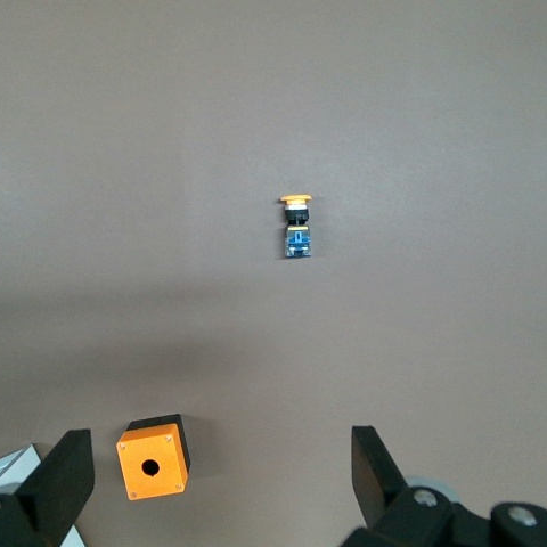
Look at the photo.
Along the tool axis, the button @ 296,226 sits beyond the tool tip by 388 millimetres.
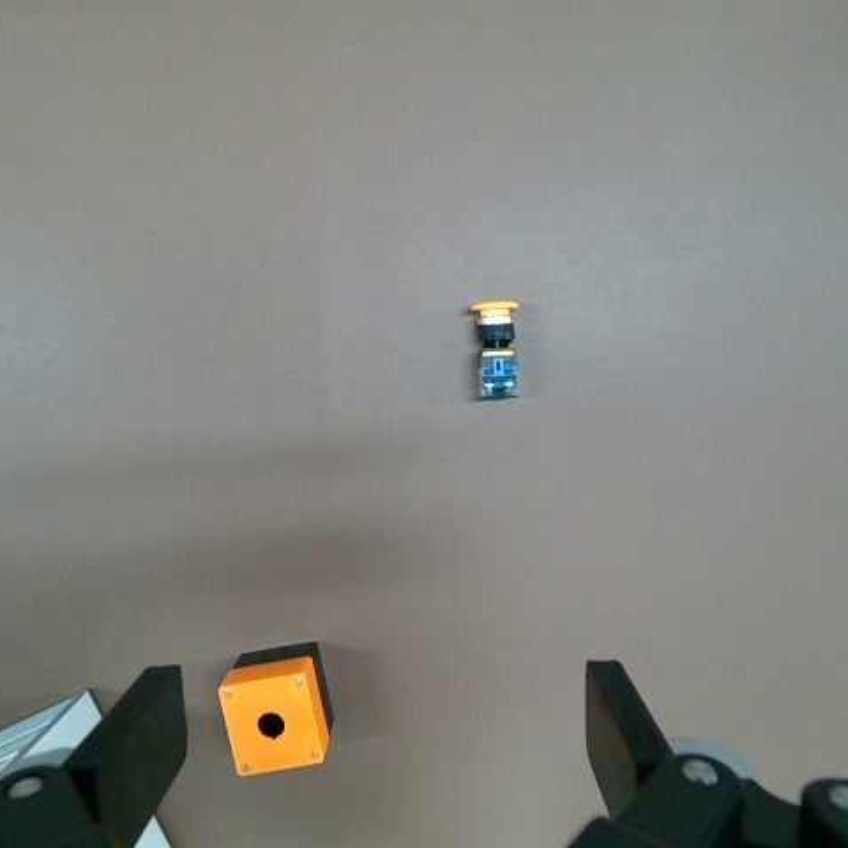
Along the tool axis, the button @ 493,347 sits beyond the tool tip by 391 millimetres.
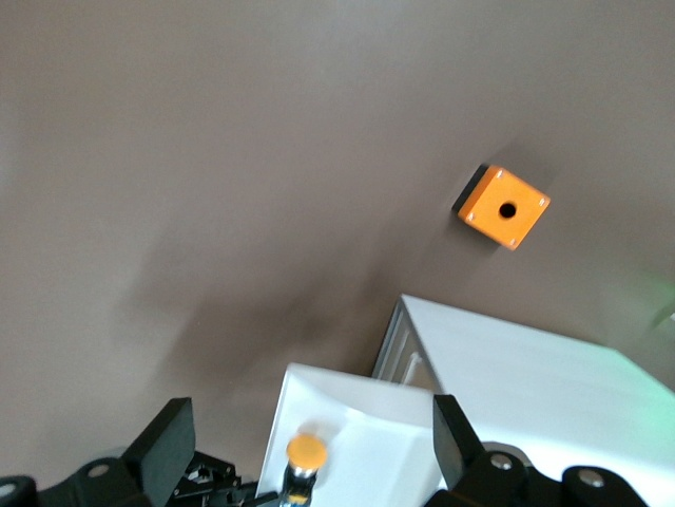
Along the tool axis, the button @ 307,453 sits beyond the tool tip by 191 millimetres.
